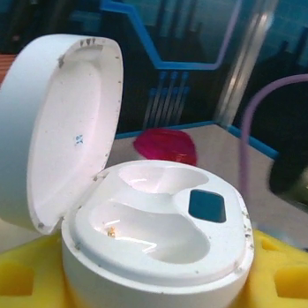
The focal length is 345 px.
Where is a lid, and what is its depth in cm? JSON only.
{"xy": [52, 130], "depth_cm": 8.0}
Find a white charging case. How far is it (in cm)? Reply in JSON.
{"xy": [154, 268], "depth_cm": 5.6}
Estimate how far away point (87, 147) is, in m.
0.101
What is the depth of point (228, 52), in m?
0.889
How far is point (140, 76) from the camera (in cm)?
73.0
